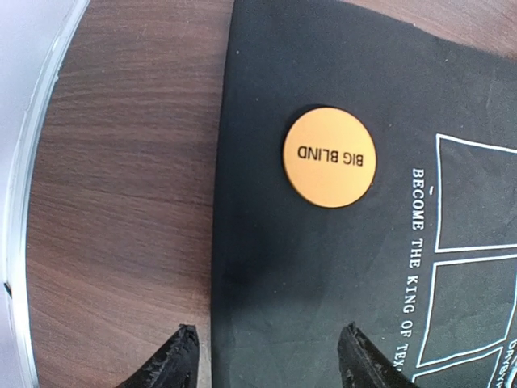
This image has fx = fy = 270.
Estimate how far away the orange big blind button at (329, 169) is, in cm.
13.8
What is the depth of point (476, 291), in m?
0.138
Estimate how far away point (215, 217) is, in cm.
12.8
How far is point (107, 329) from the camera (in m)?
0.125
